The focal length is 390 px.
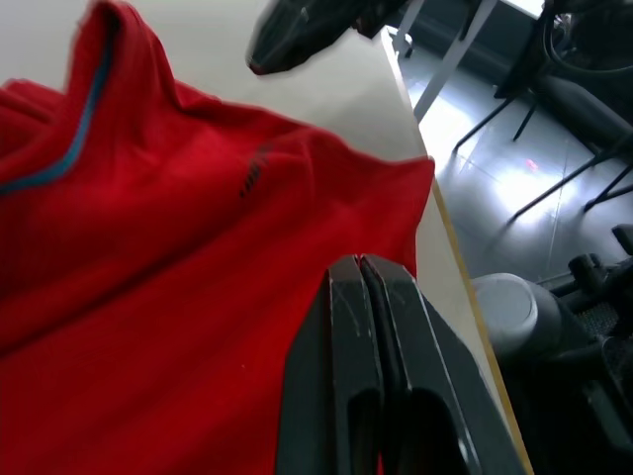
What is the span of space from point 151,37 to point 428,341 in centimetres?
19.0

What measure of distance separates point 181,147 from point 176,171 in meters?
0.023

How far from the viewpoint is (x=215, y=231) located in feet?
0.536

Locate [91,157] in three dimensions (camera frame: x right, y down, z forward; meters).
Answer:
(-0.090, -0.032, 0.154)

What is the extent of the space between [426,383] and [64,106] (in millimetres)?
166

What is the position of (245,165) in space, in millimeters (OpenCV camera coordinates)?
(-32, -32, 177)

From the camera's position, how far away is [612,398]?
0.299 meters

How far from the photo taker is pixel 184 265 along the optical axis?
0.501ft

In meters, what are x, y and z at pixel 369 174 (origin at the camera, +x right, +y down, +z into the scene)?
(0.029, -0.034, 0.214)

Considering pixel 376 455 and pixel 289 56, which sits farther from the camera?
pixel 289 56

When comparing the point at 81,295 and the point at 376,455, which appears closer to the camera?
the point at 376,455

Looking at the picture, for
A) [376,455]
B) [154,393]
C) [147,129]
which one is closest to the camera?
[376,455]

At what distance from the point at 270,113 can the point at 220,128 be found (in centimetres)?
2.9

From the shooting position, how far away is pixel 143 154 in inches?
6.78

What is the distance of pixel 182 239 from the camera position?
154 mm

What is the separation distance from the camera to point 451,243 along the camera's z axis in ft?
0.821

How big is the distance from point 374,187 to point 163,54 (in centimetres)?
12.6

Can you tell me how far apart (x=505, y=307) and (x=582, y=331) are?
73mm

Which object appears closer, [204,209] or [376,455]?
[376,455]

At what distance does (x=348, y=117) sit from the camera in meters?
0.270

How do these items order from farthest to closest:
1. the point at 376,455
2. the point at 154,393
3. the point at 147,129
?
the point at 147,129, the point at 154,393, the point at 376,455

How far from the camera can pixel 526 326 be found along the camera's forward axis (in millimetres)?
372

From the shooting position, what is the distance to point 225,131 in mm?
207
